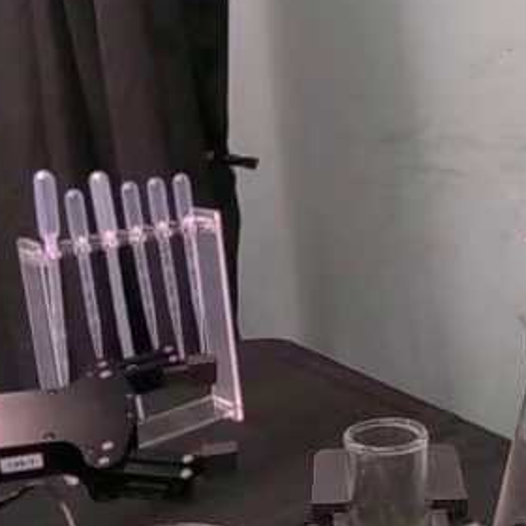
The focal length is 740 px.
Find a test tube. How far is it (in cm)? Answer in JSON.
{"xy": [389, 500], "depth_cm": 14.7}
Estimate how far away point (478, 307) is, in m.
0.99
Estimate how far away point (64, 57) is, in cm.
103.8
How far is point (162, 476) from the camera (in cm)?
37.6
